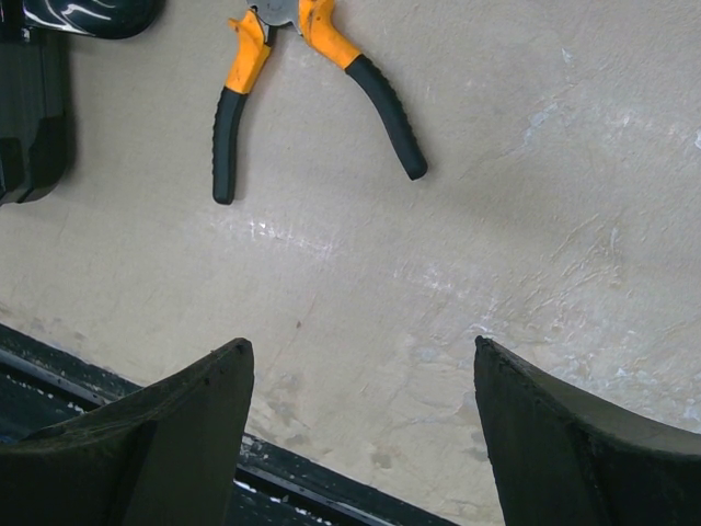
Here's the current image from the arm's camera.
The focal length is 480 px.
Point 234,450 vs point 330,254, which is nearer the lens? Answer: Point 234,450.
